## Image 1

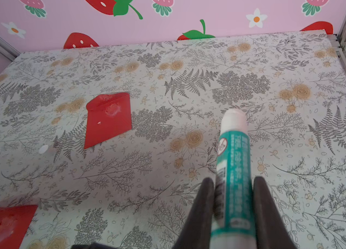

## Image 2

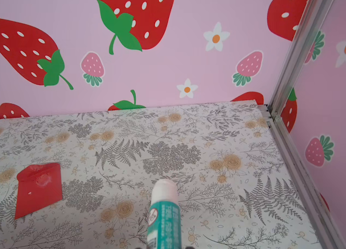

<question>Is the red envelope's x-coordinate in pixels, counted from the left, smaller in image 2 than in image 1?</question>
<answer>yes</answer>
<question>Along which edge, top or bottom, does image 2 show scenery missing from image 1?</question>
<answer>top</answer>
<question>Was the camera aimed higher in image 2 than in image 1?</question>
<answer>yes</answer>
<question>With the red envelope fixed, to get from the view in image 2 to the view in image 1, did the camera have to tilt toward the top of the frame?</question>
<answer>no</answer>
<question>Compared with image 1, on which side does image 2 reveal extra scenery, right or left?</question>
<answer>right</answer>
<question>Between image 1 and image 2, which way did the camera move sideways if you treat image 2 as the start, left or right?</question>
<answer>left</answer>
